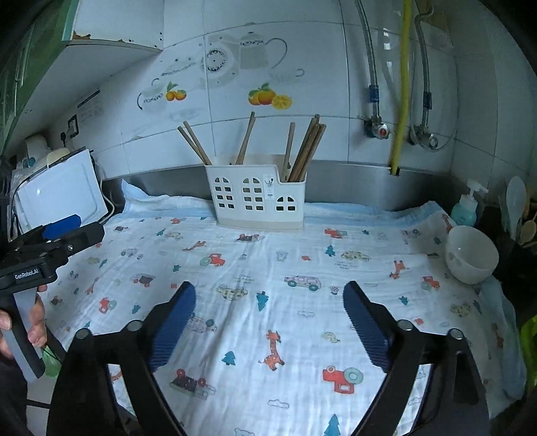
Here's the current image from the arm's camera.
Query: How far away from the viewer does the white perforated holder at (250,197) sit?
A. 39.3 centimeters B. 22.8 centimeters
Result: A
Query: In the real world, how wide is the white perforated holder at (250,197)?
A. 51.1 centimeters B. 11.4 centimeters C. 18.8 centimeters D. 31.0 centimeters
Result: C
